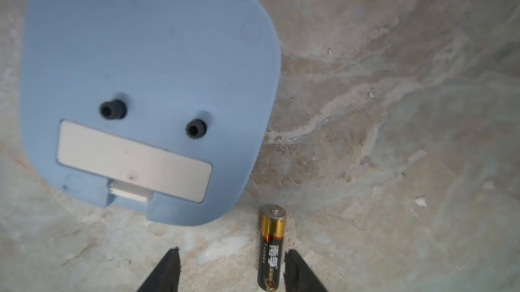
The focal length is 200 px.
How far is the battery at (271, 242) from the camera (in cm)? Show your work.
Physical size ≈ 5.1 cm
Opposite edges: (266, 290), (275, 204)
Apparent size = √((275 - 266)² + (290 - 204)²) = 86 px
Distance = focal length · physical size / apparent size = 200 · 5.1 / 86 = 11.9 cm
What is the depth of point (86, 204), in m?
0.125
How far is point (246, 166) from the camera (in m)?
0.083
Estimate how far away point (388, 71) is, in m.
0.114
